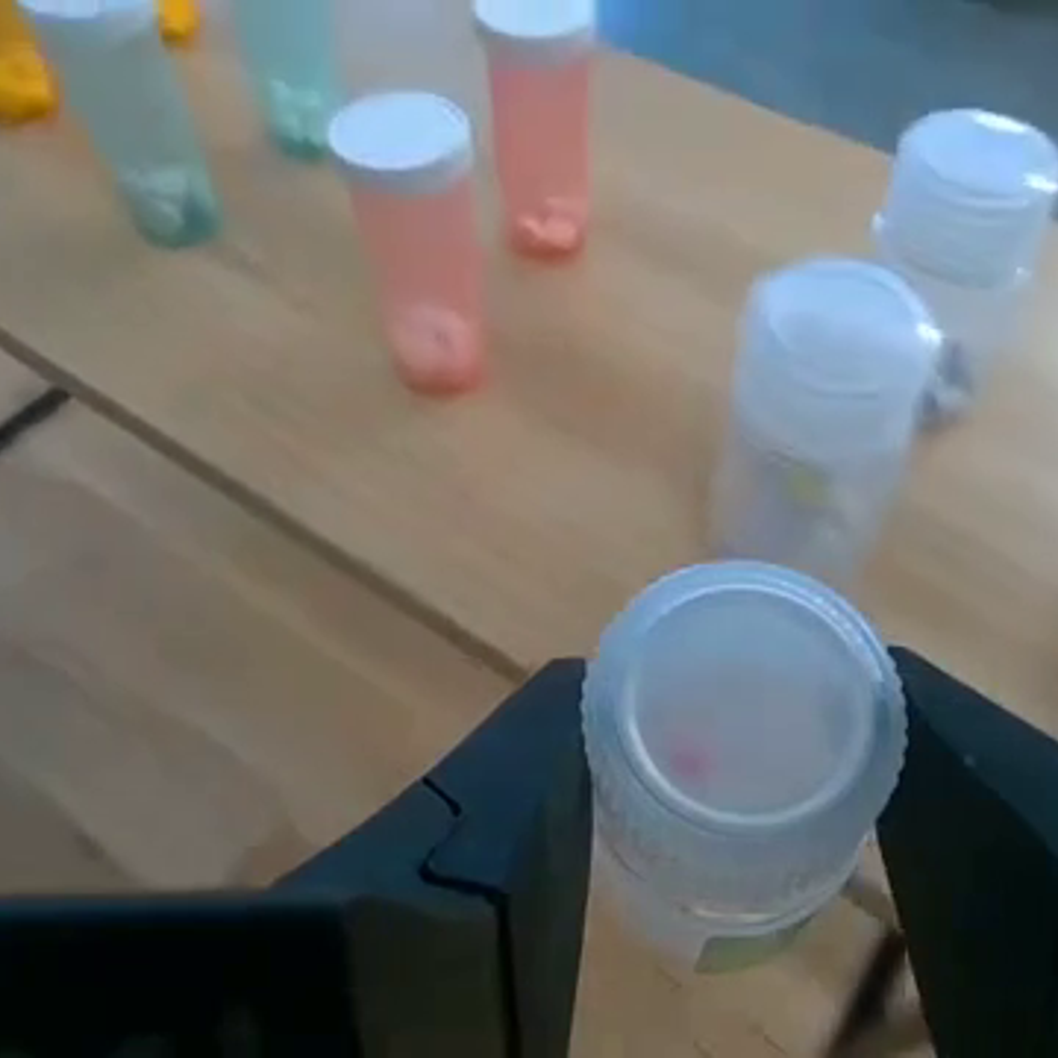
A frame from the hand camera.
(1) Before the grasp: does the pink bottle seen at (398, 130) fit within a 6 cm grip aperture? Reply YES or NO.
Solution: YES.
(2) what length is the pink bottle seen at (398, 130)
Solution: 6.3 cm.
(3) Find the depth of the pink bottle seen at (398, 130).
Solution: 17.9 cm.
